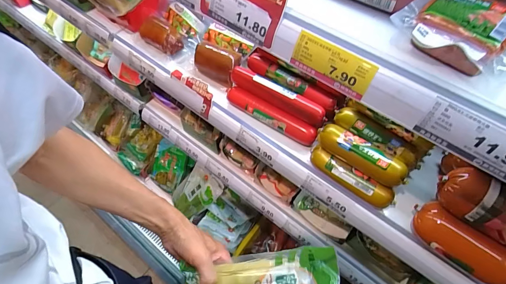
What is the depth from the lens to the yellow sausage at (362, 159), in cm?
45.0
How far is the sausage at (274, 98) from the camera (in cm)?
52.6
